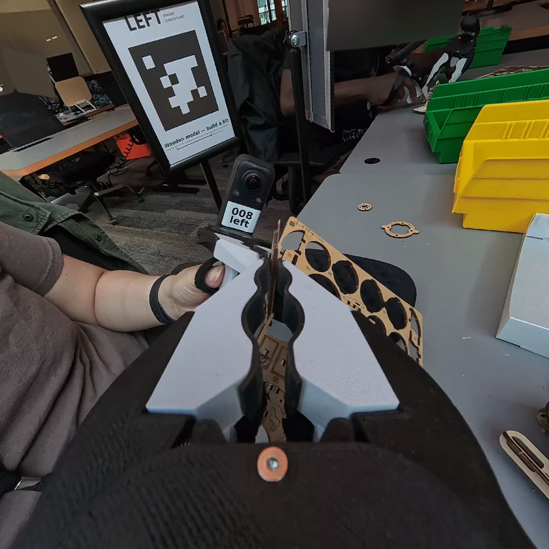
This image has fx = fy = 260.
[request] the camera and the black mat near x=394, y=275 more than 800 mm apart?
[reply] No
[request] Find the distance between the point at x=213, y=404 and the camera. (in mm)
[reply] About 64 mm.
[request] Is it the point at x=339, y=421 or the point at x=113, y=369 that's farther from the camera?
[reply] It's the point at x=113, y=369.
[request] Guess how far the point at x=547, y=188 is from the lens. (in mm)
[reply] The depth is 296 mm.
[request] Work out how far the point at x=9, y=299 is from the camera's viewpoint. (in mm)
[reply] Approximately 264 mm.
